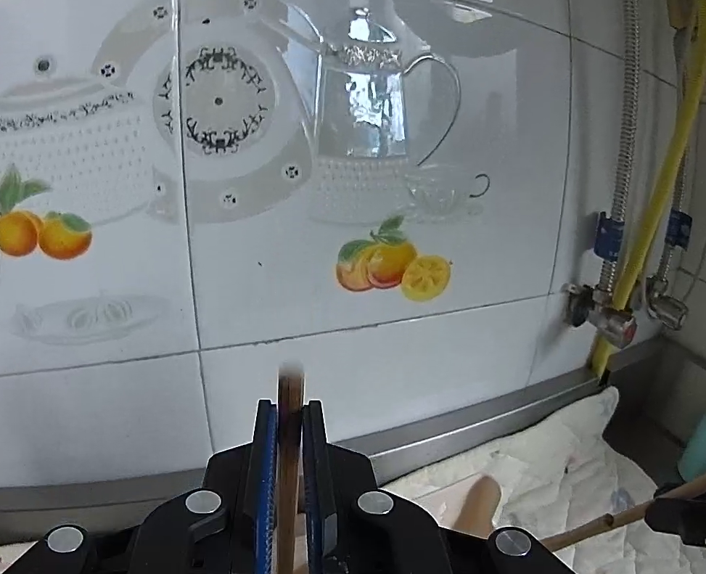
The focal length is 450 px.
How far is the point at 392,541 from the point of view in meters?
0.07

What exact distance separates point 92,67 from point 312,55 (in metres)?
0.13

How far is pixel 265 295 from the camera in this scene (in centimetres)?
29.9

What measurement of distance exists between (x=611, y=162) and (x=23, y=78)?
0.51 metres

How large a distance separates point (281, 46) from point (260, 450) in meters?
0.24

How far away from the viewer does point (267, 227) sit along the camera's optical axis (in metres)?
0.28

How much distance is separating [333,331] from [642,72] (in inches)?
17.68

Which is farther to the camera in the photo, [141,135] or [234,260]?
[234,260]

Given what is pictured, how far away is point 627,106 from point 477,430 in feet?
1.11

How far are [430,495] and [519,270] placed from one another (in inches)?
8.48

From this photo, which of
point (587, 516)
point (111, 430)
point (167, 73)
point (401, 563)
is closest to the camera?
point (401, 563)

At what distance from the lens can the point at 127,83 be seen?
21.4cm

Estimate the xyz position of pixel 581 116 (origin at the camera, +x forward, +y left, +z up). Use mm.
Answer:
(364, -221, 160)

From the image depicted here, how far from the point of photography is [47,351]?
245mm

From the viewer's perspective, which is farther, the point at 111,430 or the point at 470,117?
the point at 470,117

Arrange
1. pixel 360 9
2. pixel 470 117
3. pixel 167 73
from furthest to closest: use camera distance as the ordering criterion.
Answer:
pixel 470 117 > pixel 360 9 > pixel 167 73

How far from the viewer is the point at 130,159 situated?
231 millimetres

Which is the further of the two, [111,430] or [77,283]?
[111,430]

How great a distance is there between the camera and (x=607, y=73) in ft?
1.19

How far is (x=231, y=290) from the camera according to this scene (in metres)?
0.29

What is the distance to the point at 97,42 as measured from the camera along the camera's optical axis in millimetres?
198

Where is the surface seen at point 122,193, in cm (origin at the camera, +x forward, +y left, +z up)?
(23.6, 13.5, 5.7)

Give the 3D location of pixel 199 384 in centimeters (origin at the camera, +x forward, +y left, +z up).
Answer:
(30.1, 10.9, -7.0)
